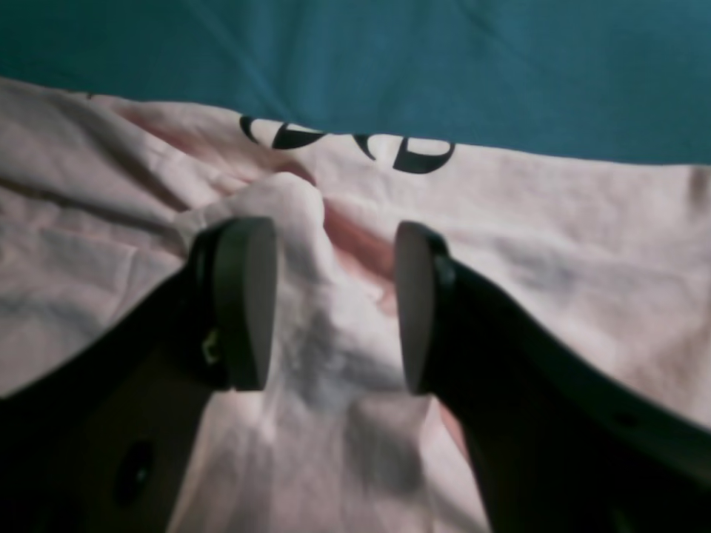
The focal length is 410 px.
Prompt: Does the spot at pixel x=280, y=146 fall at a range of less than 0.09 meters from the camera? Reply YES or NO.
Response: NO

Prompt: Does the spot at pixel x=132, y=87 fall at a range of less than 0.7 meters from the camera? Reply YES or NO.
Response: YES

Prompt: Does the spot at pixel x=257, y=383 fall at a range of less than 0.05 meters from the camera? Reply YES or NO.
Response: NO

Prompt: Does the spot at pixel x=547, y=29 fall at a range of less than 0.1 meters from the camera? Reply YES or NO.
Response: NO

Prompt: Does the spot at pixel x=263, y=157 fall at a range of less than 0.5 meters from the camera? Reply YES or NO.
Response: YES

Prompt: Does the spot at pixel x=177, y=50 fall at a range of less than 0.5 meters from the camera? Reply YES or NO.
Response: YES

